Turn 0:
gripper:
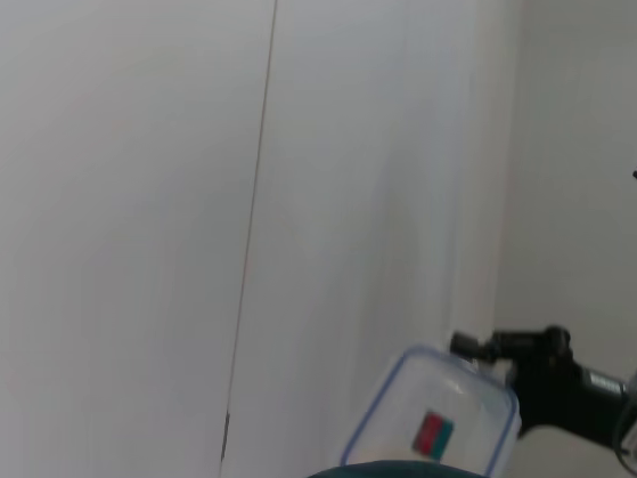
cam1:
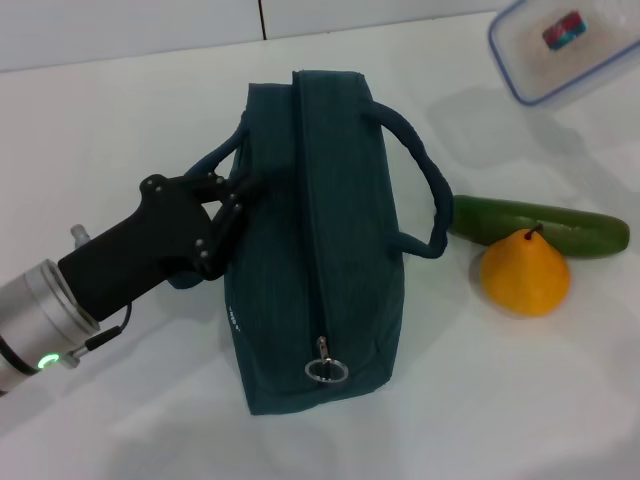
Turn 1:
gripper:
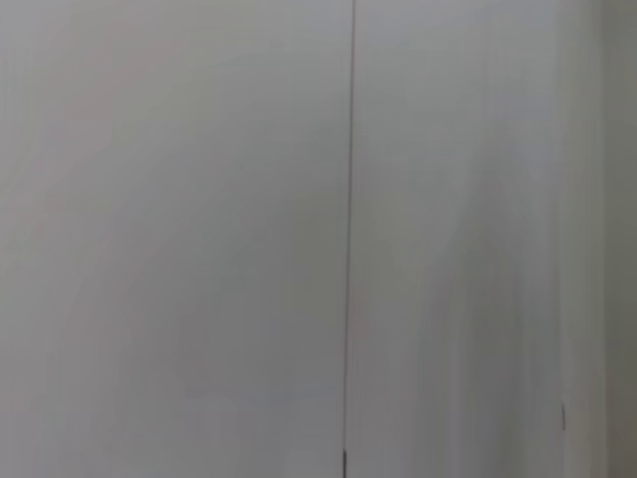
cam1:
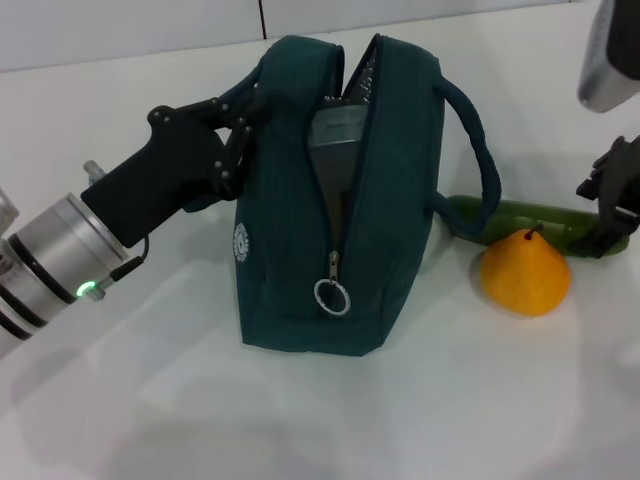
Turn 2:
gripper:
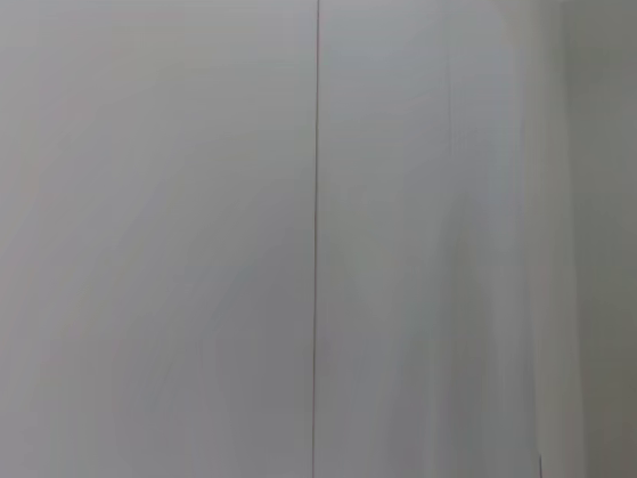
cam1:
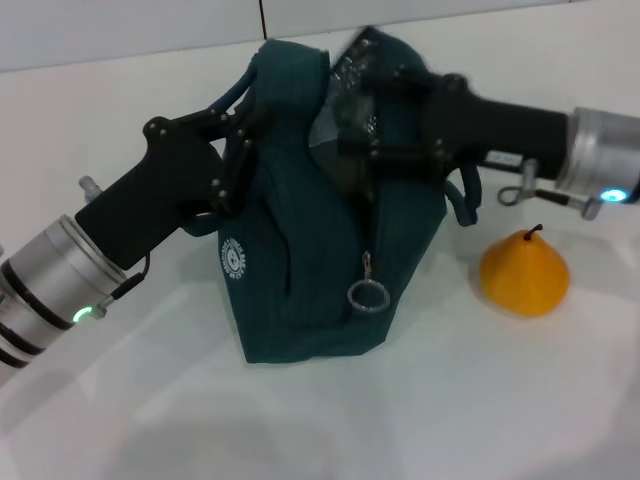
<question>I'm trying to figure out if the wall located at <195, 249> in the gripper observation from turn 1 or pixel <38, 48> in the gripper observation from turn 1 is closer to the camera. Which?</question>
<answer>Pixel <38, 48> in the gripper observation from turn 1.</answer>
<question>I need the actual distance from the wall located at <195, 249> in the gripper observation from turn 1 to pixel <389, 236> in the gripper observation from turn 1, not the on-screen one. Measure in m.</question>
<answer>0.29 metres.</answer>
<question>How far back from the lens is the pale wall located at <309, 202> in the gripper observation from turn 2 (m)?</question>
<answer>0.68 metres.</answer>
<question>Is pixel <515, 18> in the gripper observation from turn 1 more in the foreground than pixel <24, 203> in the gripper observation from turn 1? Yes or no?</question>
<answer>No.</answer>
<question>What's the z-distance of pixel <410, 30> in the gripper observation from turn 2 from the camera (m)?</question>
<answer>0.93 metres.</answer>
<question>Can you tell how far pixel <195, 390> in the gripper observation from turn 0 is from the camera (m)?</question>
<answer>0.62 metres.</answer>
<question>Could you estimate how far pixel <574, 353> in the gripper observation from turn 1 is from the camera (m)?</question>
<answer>1.32 metres.</answer>
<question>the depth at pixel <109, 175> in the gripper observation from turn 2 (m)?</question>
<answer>0.47 metres.</answer>
